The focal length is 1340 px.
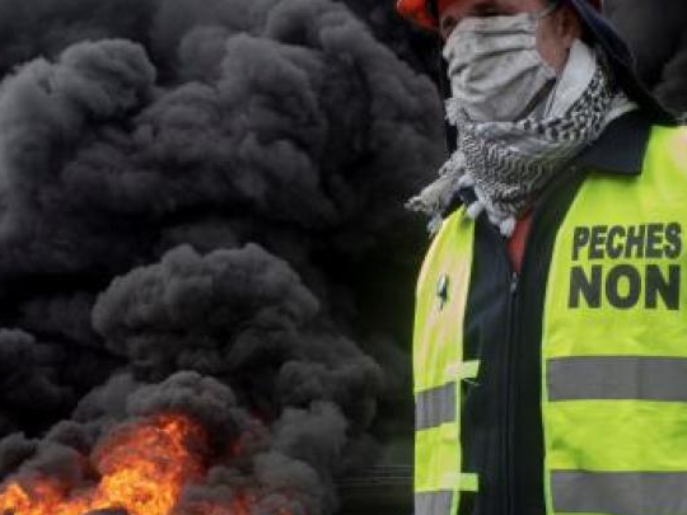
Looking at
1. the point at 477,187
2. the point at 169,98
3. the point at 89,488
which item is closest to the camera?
the point at 477,187

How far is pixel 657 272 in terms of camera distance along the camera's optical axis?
188cm

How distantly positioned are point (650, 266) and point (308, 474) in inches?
761

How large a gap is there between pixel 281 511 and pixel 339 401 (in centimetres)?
591

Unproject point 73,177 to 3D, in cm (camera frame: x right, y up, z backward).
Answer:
(-536, 161, -2734)

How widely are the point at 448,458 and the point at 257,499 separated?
732 inches

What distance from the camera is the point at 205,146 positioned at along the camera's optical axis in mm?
27526

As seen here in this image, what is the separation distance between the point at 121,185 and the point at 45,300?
3267 mm

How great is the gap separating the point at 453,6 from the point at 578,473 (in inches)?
35.7

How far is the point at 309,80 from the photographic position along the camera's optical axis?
92.2ft

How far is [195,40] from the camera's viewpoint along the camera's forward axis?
31.5 m

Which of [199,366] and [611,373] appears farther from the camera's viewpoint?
[199,366]

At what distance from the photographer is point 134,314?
2504 cm

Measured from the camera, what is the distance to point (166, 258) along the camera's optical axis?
24.8 metres

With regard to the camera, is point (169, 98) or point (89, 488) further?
point (169, 98)

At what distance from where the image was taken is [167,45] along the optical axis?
111ft

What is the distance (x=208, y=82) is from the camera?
99.8ft

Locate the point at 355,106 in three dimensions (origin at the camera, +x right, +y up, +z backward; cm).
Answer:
(28, 338, -2990)

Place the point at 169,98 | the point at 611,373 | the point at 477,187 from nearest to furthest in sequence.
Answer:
the point at 611,373
the point at 477,187
the point at 169,98

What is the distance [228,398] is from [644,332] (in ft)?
69.8

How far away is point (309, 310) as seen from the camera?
25452 millimetres

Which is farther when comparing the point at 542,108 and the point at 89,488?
the point at 89,488

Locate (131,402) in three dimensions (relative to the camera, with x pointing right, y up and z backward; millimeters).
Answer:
(-3366, -2316, -21971)
